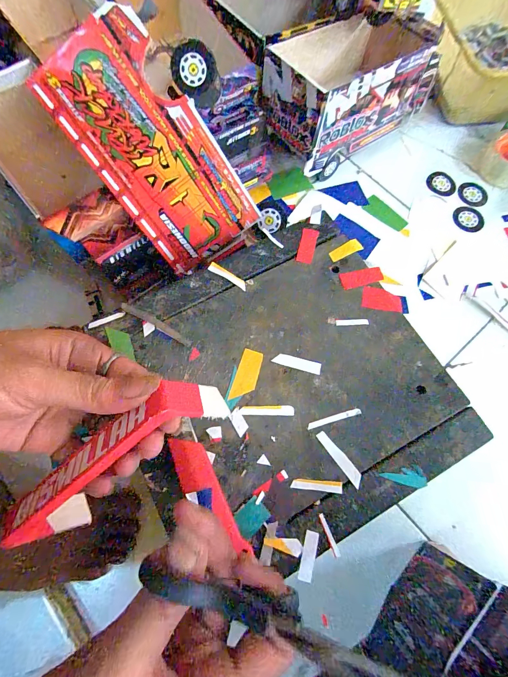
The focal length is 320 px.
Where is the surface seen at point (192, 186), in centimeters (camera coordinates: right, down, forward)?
(-7.5, -18.6, 38.8)

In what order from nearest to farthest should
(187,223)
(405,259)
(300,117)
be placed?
(187,223), (300,117), (405,259)

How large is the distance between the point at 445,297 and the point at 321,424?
0.392m

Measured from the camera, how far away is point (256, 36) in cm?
47.2

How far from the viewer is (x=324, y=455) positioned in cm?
26.9

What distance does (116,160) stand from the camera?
1.226 ft

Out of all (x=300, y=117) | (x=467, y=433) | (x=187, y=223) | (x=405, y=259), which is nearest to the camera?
(x=467, y=433)

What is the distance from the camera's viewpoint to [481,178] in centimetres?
59.6

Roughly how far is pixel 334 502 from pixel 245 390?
117 mm

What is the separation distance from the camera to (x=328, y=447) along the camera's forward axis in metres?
0.271

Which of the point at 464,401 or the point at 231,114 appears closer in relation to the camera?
the point at 464,401

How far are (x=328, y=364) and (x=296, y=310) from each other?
0.061m

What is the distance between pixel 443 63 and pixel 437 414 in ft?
2.190

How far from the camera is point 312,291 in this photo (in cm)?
32.0

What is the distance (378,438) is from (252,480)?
0.372 feet

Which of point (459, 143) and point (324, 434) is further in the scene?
point (459, 143)

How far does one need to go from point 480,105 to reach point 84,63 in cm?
70.2

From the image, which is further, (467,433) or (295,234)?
(295,234)

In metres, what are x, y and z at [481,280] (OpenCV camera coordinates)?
(0.385, -0.099, 0.536)

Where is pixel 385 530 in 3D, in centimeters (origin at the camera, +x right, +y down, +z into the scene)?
(17.7, 25.8, 42.7)

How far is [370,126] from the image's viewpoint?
533 mm

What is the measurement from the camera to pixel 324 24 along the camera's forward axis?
0.499 metres

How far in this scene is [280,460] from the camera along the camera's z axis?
0.268m
